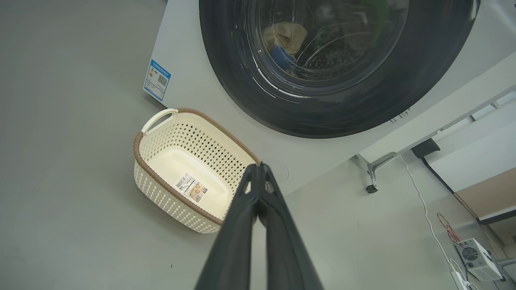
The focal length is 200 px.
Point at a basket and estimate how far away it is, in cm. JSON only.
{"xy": [194, 159], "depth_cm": 57.1}
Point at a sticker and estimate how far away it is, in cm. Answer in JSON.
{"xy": [158, 75], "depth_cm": 54.9}
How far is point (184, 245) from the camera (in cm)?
44.0
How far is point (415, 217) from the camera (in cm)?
143.0
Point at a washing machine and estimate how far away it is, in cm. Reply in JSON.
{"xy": [311, 73], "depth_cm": 46.5}
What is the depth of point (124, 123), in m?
0.525
